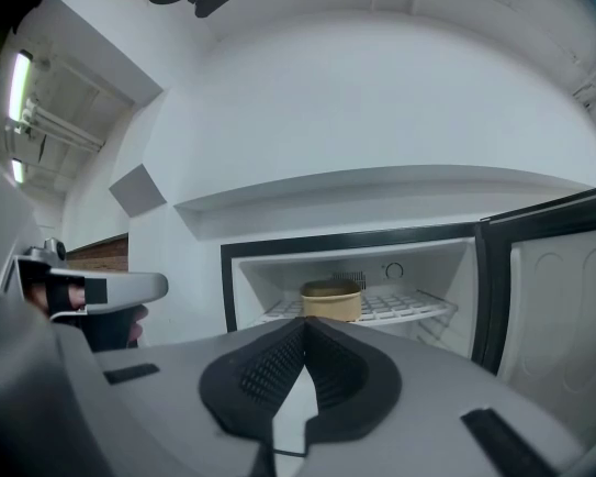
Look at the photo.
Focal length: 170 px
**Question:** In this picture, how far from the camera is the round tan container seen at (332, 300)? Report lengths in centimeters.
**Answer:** Around 24.8 cm

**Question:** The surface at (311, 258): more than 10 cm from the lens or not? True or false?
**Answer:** True

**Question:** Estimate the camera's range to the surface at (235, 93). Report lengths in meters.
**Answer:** Around 0.656 m

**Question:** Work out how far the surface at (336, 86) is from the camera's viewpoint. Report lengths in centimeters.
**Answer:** Around 53.8 cm

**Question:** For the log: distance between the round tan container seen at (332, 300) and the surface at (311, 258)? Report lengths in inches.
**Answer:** Around 3.0 in

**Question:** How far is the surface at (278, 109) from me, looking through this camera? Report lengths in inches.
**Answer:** Around 23.0 in

